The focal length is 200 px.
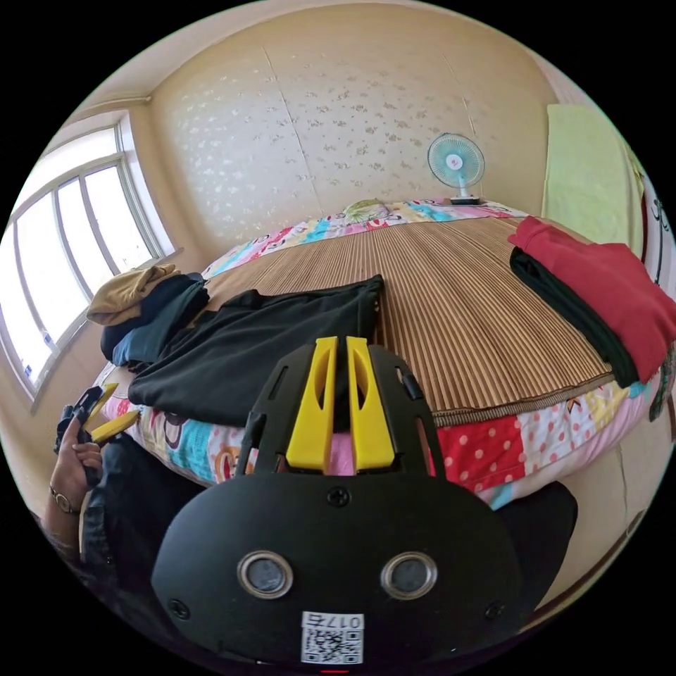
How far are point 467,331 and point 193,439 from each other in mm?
484

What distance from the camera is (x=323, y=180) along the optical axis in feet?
4.738

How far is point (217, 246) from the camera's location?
6.474ft

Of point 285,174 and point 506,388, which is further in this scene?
point 285,174

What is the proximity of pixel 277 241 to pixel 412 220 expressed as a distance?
978mm

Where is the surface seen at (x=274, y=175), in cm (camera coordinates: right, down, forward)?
(-59.7, -160.8, 141.8)

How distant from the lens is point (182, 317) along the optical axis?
62.1 cm

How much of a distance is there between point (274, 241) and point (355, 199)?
868 mm

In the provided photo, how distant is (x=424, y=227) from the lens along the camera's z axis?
30.80 inches

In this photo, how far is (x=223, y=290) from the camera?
81.7 centimetres

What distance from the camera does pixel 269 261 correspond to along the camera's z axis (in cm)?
94.2

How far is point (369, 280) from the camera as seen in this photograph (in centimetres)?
47.1

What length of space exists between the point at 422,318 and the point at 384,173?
5.903 ft

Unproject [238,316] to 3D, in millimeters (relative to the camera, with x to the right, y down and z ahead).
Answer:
(-245, -70, 450)

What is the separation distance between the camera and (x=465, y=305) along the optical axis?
12.95 inches

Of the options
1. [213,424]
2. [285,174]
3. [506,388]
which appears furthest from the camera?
[285,174]

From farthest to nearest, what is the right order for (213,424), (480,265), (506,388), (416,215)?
(416,215)
(480,265)
(213,424)
(506,388)

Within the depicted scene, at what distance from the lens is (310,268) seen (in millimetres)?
687

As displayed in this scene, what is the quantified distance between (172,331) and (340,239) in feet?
2.794

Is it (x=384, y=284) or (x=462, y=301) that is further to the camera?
(x=384, y=284)

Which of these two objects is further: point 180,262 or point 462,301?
point 180,262

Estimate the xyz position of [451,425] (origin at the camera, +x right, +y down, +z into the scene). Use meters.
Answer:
(0.127, 0.090, 0.190)

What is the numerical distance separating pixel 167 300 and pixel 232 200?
5.728ft
